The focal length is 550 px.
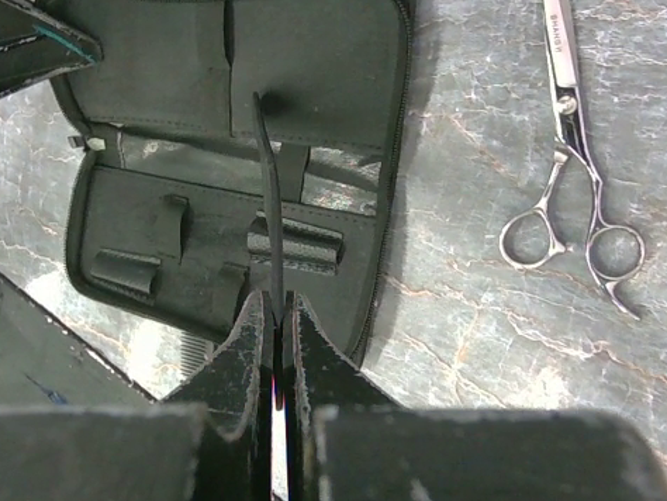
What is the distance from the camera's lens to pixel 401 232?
0.29 meters

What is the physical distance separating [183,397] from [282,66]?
0.787ft

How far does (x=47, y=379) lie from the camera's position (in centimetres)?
43.3

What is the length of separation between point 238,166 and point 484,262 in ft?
0.47

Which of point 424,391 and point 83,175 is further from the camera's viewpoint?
point 83,175

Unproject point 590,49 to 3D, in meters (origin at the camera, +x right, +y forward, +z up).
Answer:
(0.111, 0.242, 0.087)

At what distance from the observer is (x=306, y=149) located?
0.29 metres

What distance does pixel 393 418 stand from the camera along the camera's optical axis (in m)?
0.04

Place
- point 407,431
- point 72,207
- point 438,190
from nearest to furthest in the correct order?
1. point 407,431
2. point 438,190
3. point 72,207

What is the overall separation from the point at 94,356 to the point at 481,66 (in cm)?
33.4

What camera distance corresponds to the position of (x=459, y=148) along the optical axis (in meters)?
0.27

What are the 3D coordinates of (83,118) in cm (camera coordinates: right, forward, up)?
(-16.6, 34.9, 8.7)

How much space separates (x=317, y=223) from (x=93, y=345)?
0.720ft

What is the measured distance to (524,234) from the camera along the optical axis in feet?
0.88

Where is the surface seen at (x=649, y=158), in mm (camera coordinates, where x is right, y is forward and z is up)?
(133, 241, 39)

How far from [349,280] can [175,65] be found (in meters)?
0.16

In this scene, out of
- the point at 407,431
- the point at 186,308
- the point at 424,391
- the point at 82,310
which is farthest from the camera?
the point at 82,310

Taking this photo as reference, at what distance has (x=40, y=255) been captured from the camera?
417mm

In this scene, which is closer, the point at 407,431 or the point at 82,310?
the point at 407,431

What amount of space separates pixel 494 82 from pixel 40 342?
1.274ft

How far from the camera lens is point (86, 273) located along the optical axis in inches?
14.76

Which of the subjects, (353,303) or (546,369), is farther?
(353,303)

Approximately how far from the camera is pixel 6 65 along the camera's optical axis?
0.28m
